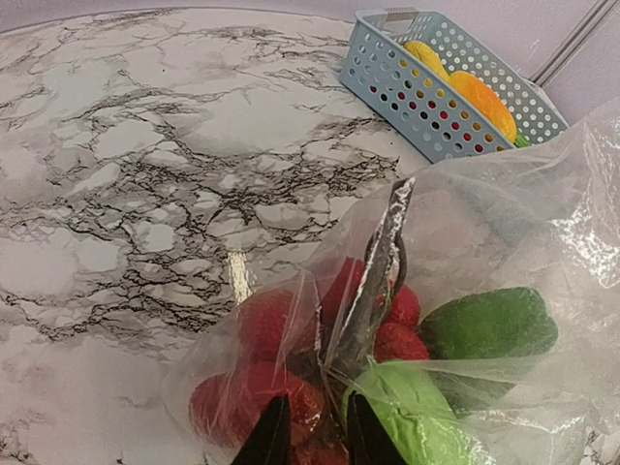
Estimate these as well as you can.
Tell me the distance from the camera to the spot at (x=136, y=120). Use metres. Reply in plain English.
In camera coordinates, the spot at (x=136, y=120) has a depth of 0.24 meters.
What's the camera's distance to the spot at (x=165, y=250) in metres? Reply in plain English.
The photo places the spot at (x=165, y=250) at a depth of 0.20 meters.
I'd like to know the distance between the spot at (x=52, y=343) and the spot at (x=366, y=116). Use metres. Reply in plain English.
A straight line from the spot at (x=52, y=343) to the spot at (x=366, y=116) would be 0.34 meters long.
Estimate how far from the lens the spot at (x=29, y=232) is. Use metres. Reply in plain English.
The camera is separated from the spot at (x=29, y=232) by 0.17 meters.
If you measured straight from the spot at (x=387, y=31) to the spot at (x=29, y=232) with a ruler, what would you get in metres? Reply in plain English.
The distance of the spot at (x=387, y=31) from the spot at (x=29, y=232) is about 0.40 meters.
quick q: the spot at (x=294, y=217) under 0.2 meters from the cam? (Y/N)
N
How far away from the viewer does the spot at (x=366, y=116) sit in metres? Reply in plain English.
From the lens, the spot at (x=366, y=116) is about 0.32 meters away.
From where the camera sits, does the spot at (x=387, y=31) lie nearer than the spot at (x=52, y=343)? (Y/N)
N
